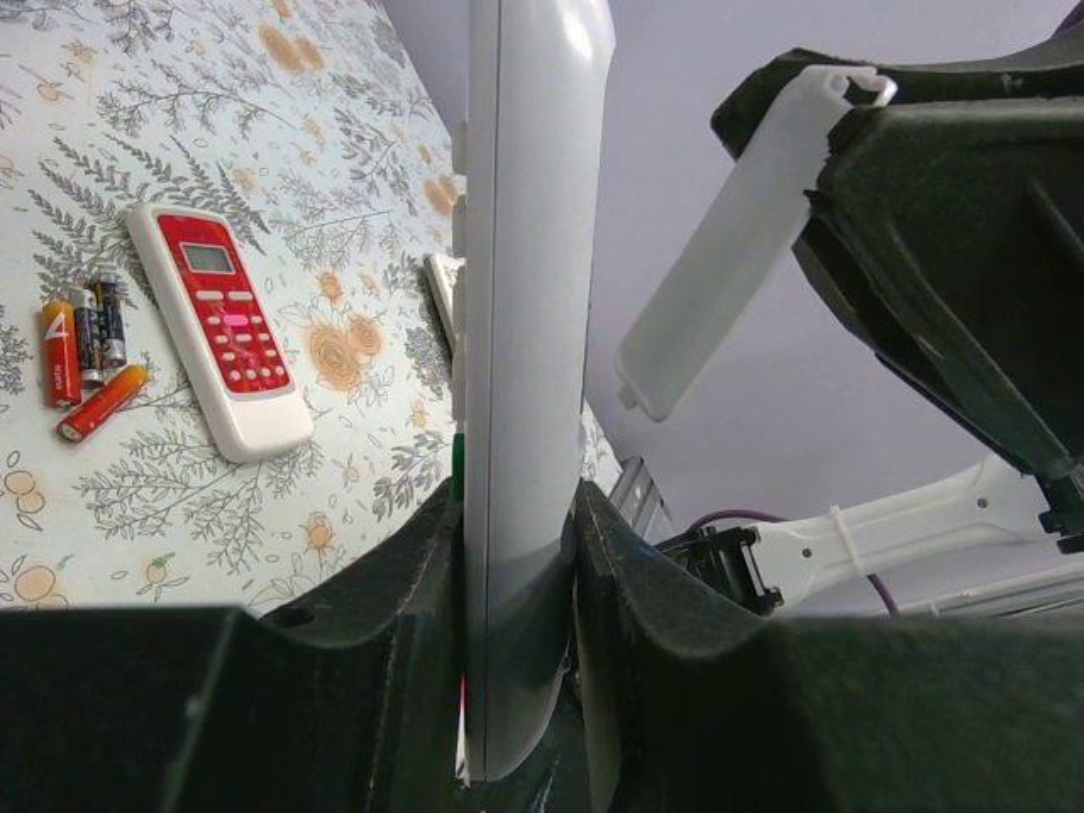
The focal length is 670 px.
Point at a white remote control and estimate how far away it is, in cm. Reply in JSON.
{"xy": [254, 407], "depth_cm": 31.9}
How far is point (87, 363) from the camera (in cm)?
26.3
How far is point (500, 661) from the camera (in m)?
0.109
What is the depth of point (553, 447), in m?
0.099
